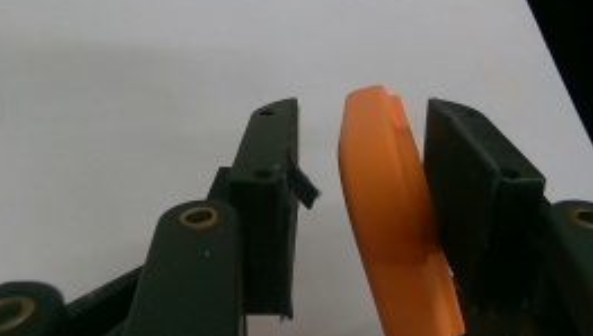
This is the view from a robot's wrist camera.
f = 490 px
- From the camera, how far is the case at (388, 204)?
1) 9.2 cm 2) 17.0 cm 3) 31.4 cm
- 1)
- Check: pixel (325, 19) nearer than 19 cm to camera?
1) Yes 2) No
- 2)
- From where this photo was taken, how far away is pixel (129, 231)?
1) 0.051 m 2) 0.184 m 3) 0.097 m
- 2)
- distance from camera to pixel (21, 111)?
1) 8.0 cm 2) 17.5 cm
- 2)
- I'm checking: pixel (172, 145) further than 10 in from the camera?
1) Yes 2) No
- 2)
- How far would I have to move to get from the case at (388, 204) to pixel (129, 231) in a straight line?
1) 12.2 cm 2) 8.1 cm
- 1)
